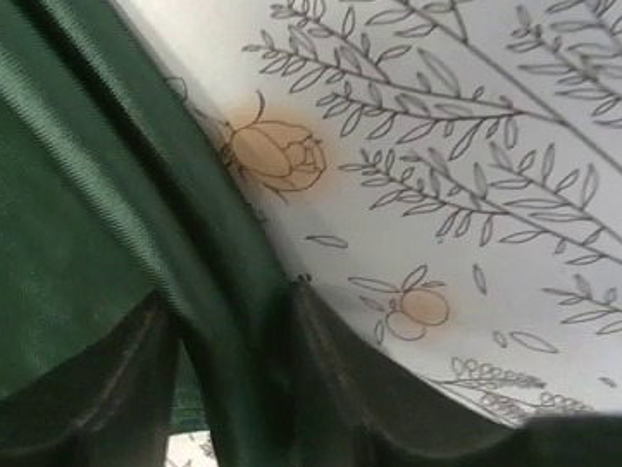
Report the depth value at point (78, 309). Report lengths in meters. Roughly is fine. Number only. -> 0.18
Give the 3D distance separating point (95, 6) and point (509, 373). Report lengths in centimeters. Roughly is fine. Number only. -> 11
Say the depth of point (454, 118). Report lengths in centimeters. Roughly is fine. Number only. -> 12
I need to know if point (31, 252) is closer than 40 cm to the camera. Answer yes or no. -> yes
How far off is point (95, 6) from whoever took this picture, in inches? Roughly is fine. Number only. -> 5
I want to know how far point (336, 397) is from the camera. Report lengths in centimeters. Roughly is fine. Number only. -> 9
